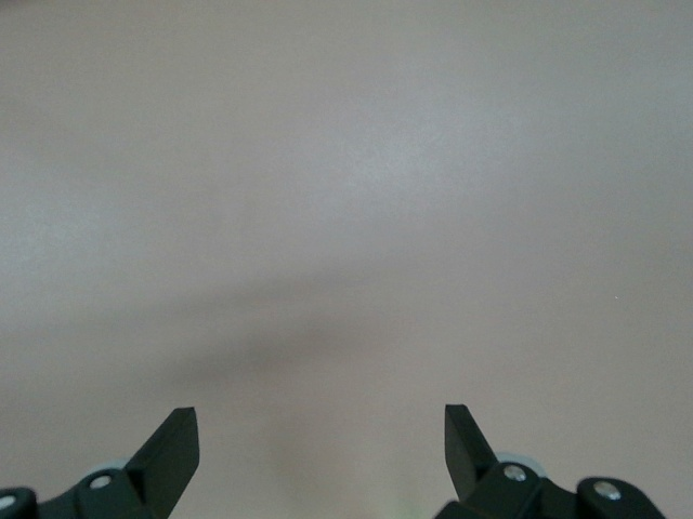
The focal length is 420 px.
In the actual world, the point at (55, 160) is how far from the point at (551, 218)?

approx 0.746 meters

Where along the depth axis is the point at (504, 43), counting from the camera?

Looks like 0.596 meters.

How far is the point at (597, 216) from the point at (504, 43)?

About 0.289 meters apart.

What's the distance to the point at (531, 336) from the camera position?

I'd estimate 0.646 meters.

How far does the camera sit from the point at (55, 160)?

Somewhere near 0.619 meters.

If you stretched a string from the point at (131, 225) straight to the point at (520, 247), how long would it be?

Around 0.588 meters, point to point.

Determine whether the point at (597, 216) is located at a distance greater than 1 meter from the camera. True or false?

False

